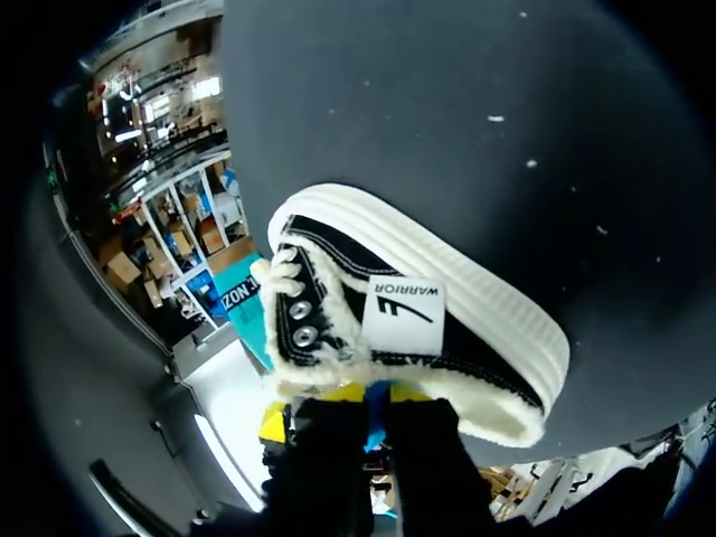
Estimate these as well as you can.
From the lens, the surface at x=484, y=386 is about 87 mm away.
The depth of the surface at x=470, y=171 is 93 mm.
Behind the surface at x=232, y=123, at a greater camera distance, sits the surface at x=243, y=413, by 2525 mm.
